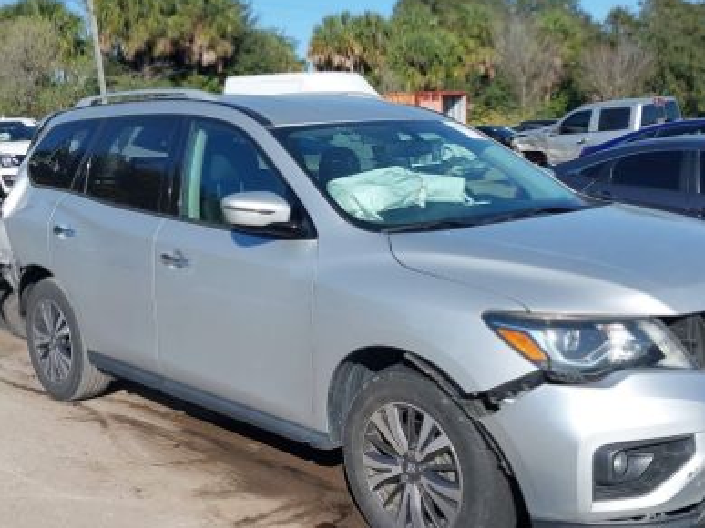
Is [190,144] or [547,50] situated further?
[547,50]

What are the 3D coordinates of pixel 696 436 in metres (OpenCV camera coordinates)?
(1.15, 0.58, 3.41)

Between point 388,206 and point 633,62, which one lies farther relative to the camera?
point 633,62

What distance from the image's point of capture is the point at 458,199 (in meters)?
4.76

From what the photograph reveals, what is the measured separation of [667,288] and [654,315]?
16 cm

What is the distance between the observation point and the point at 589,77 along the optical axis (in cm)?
5555

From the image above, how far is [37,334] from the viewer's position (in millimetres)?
6566

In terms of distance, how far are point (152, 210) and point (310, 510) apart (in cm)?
180

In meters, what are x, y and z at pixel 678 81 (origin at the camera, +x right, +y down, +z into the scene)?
(18.01, -10.10, 56.85)

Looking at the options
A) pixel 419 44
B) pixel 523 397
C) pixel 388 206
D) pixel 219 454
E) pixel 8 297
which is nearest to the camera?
pixel 523 397

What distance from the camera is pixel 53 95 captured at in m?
36.7

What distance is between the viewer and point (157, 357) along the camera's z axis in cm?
533

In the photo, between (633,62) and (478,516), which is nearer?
(478,516)

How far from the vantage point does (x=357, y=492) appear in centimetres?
425

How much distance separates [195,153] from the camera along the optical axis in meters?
5.23

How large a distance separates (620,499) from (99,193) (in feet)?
11.8

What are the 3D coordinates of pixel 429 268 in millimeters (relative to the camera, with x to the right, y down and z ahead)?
(296, 18, 3962)

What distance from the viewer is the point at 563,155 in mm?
23875

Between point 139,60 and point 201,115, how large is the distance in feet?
129

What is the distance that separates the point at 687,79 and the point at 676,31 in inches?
104

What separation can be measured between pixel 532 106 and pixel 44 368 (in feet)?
171

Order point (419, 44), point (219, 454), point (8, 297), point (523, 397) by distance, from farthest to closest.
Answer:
point (419, 44) > point (8, 297) > point (219, 454) > point (523, 397)

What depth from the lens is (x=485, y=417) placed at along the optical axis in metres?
3.65
